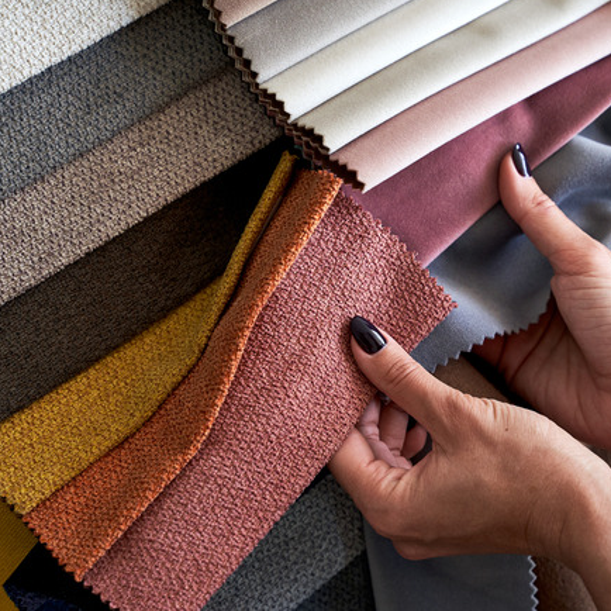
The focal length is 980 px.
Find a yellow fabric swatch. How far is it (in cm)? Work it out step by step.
Pixel: (111, 387)
Opposite edges: (2, 492), (294, 159)
Size in pixels = √((294 − 2)² + (492 − 159)²) = 443 px
True size ≈ 19.8 cm
Depth = focal length × true size ÷ size in pixels = 980 × 19.8 ÷ 443 = 43.8 cm
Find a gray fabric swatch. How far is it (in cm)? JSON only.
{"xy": [90, 304], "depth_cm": 44.0}
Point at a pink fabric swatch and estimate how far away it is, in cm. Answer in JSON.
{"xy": [480, 151], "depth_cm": 47.1}
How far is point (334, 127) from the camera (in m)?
0.434
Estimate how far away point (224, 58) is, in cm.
44.9
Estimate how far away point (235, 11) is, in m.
0.428
